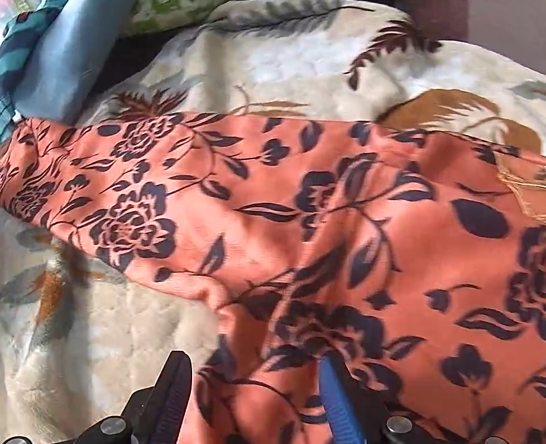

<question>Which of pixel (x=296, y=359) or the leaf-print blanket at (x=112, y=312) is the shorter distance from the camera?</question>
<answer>pixel (x=296, y=359)</answer>
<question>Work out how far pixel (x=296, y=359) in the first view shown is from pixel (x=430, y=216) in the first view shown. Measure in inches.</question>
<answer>about 4.0 inches</answer>
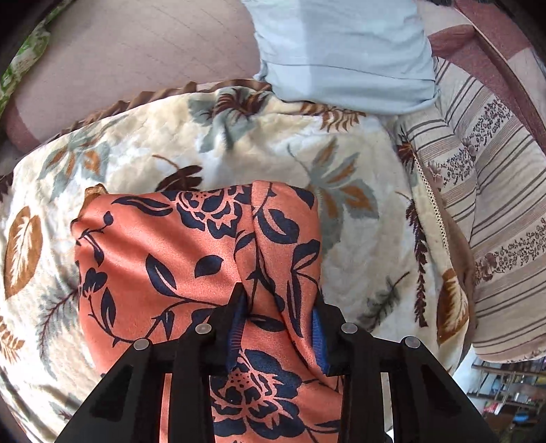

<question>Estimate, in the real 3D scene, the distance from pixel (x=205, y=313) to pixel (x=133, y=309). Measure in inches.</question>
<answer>about 2.0 inches</answer>
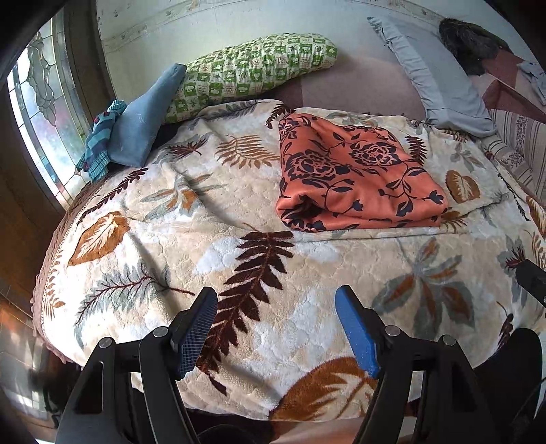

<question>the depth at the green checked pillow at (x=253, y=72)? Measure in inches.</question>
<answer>about 18.2 inches</answer>
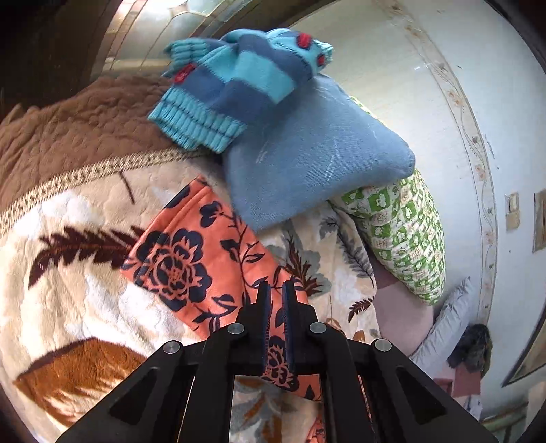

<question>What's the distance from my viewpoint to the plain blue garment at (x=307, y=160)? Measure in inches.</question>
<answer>about 9.9 inches</answer>
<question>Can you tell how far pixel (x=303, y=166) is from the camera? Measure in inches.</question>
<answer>about 9.9 inches</answer>
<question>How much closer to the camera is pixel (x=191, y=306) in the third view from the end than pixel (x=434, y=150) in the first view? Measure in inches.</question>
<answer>3.3 inches</answer>
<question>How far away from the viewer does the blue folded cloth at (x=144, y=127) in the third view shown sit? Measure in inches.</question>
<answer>about 16.3 inches</answer>
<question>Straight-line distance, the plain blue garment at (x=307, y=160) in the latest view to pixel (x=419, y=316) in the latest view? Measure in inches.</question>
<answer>about 32.3 inches</answer>
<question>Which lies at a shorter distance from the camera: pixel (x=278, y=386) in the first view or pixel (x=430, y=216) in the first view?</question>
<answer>pixel (x=278, y=386) in the first view</answer>
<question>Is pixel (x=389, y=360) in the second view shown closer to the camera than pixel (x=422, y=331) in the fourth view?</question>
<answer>yep</answer>
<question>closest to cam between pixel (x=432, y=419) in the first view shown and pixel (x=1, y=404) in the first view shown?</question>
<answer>pixel (x=432, y=419) in the first view shown</answer>
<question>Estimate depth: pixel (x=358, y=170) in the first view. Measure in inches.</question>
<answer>about 8.2 inches</answer>
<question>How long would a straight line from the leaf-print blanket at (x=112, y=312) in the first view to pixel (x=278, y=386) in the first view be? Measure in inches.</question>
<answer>about 4.7 inches</answer>
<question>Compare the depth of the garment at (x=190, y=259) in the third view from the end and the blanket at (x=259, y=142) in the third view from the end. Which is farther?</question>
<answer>the blanket</answer>
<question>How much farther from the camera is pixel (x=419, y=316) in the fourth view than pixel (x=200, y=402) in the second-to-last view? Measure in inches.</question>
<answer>20.4 inches</answer>
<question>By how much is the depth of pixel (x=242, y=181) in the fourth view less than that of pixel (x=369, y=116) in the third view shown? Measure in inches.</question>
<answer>11.4 inches</answer>
